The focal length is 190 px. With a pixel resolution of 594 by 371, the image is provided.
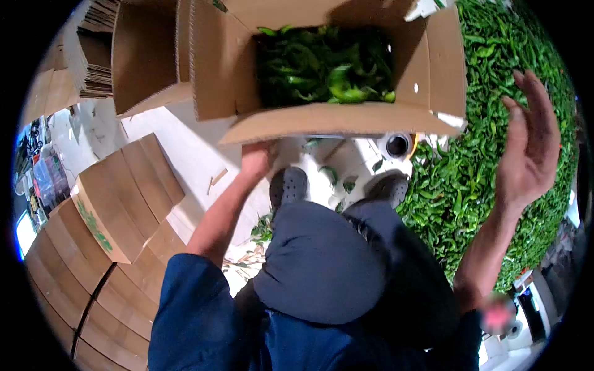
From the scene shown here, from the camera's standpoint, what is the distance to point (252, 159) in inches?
18.07

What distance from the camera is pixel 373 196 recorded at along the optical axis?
1.974 feet

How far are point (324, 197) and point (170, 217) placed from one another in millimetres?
685

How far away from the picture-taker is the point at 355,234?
0.236 meters

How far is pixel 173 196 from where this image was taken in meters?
0.583

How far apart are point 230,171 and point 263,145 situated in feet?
0.651

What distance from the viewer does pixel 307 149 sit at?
55.3 cm

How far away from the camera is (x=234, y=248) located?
0.782m

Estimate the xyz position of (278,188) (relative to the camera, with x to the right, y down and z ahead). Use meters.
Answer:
(-0.073, 0.004, 0.577)

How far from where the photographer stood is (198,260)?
0.252 meters

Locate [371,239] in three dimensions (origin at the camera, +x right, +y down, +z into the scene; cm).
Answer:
(18.2, 13.7, 46.2)

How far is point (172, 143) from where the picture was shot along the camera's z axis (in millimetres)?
564

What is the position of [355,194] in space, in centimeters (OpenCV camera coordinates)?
(17.4, 2.5, 61.2)

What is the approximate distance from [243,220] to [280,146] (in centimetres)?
32.5

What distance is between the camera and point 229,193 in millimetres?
404
